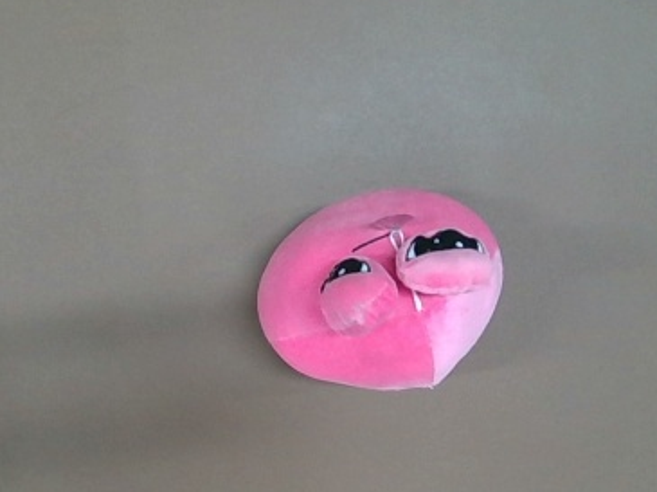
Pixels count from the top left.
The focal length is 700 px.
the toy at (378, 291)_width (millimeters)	177
